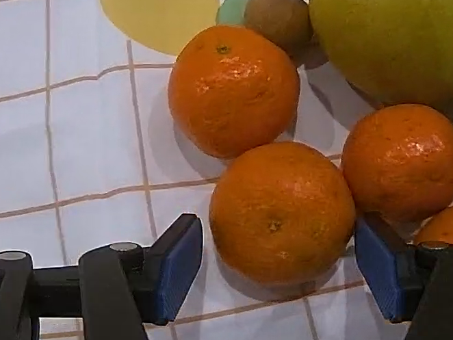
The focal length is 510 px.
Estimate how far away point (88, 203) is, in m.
0.177
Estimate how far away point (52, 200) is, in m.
0.177
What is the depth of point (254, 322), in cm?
16.5
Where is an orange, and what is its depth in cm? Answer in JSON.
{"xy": [282, 211], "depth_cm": 14.6}
